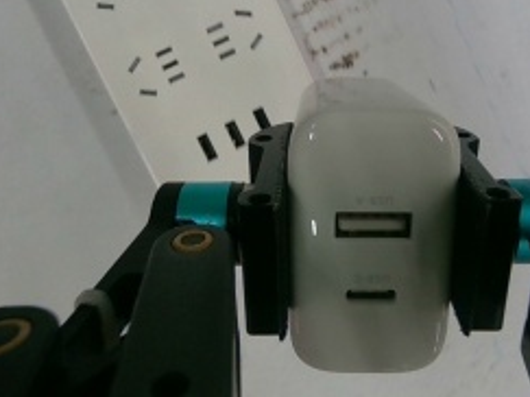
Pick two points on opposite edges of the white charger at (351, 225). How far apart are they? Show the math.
Physical size ~ 2.9 cm
Edge pixels: (293, 225), (452, 225)
Size in the image = 452 - 293 = 159 px
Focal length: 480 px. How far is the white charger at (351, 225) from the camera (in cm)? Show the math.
Distance from the camera = focal length * physical size / size in the image = 480 * 2.9 / 159 = 8.8 cm
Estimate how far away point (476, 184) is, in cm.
8.3
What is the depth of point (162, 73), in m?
0.212
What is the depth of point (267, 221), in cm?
7.8
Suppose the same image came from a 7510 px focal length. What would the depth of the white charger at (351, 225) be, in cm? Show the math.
Distance from the camera = focal length * physical size / size in the image = 7510 * 2.9 / 159 = 137.0 cm
